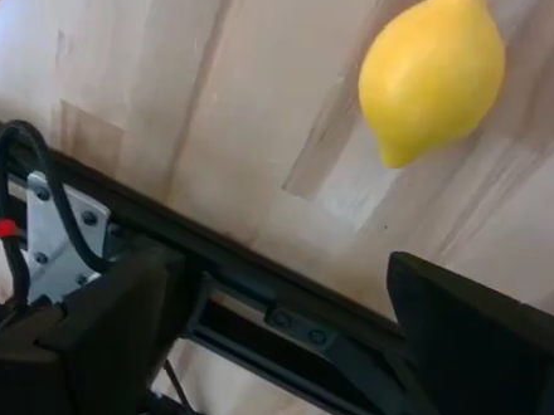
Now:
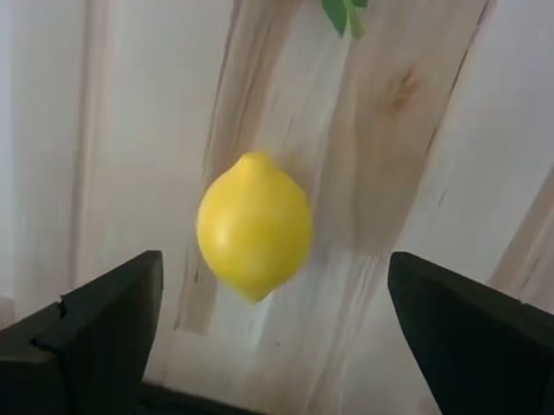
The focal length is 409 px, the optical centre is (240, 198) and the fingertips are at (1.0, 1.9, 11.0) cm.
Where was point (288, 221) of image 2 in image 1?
[481, 76]
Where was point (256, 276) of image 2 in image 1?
[414, 133]
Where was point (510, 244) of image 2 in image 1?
out of view
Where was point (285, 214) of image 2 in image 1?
[480, 65]
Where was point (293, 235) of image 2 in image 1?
[474, 94]
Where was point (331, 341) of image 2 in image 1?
[445, 236]
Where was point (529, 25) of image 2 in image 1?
out of view
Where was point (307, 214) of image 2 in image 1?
[500, 74]
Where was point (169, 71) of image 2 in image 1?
out of view
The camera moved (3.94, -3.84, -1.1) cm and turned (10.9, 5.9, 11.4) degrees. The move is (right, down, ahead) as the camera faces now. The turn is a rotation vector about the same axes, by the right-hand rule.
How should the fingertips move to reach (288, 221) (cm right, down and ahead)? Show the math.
Same point in image 1: (481, 76)
Lens distortion: small
Without the rotation = (481, 76) rotated by (-10.9, -5.9, -11.4) degrees = (400, 124)
Disparity in x = 400 - 288 = 112 px
Pixels from centre = 400 - 240 = 160 px
Depth = (focal length * move right - pixels from centre * move ahead) / disparity = (409 * 3.94 - 160 * (-1.1)) / 112 = (1611.46 - (-176)) / 112 = 1787.46 / 112 = 16.0 cm
Right of the camera = (x - centre x) * depth / focal length = (288 - 240) * 16.0 / 409 = 1.9 cm
Down from the camera = (y - centre y) * depth / focal length = (221 - 198) * 16.0 / 409 = 0.9 cm
Offset = (right, down, depth) - fingertips = (1.9, 0.9, 16.0) - (1.0, 1.9, 11.0) = (0.9, -1.0, 5.0) cm
Would closing now pinch that exact spot? no
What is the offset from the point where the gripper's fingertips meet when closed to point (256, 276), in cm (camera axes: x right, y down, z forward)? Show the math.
Same point in image 1: (414, 133)
Lens distortion: small
Without the rotation = (414, 133) rotated by (-10.9, -5.9, -11.4) degrees = (356, 185)
Disparity in x = 356 - 256 = 100 px
Pixels from centre = 356 - 240 = 116 px
Depth = (focal length * move right - pixels from centre * move ahead) / disparity = (409 * 3.94 - 116 * (-1.1)) / 100 = (1611.46 - (-127.6)) / 100 = 1739.06 / 100 = 17.4 cm
Right of the camera = (x - centre x) * depth / focal length = (256 - 240) * 17.4 / 409 = 0.7 cm
Down from the camera = (y - centre y) * depth / focal length = (276 - 198) * 17.4 / 409 = 3.3 cm
Offset = (right, down, depth) - fingertips = (0.7, 3.3, 17.4) - (1.0, 1.9, 11.0) = (-0.3, 1.4, 6.4) cm
Would closing now pinch that exact spot? no
